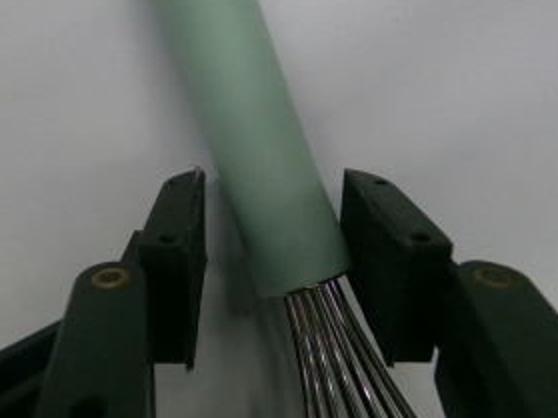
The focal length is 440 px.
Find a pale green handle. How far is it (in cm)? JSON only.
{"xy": [215, 27], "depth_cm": 10.0}
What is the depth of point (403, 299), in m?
0.07
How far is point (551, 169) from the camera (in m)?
0.13
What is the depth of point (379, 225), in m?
0.07
